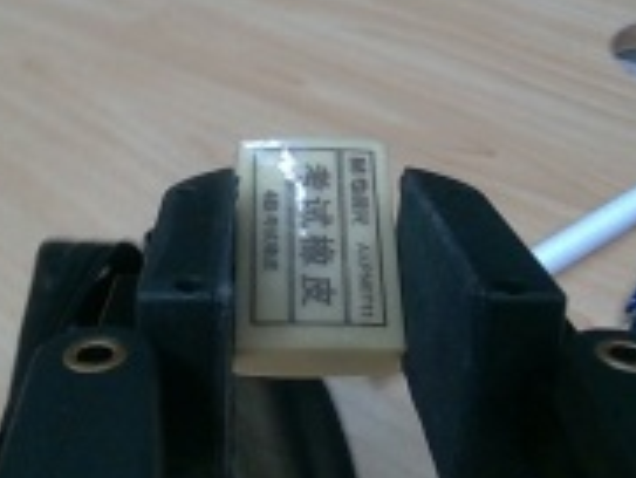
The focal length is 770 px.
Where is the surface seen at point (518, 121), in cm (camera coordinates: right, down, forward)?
(9.0, -5.4, 35.5)

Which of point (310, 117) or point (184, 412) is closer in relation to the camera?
point (184, 412)

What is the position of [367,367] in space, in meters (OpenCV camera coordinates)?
(0.006, 0.016, 0.100)

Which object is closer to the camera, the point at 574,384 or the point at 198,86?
the point at 574,384

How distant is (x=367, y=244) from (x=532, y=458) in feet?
0.121

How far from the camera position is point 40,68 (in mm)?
392

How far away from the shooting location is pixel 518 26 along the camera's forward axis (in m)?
0.397

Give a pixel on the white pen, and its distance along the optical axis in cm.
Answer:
(602,219), 30.5 cm

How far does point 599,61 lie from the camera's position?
0.378m

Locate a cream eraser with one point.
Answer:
(314, 258)

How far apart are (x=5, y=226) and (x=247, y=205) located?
25.1 cm

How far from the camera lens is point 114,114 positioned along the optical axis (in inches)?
14.48

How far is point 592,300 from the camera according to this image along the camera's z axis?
0.970 ft

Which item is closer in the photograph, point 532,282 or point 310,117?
point 532,282

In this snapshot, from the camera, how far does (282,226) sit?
10.8cm

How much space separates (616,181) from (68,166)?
0.241 meters

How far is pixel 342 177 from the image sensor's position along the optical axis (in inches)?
4.52

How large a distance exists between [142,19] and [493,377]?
380mm

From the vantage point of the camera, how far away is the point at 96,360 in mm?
72
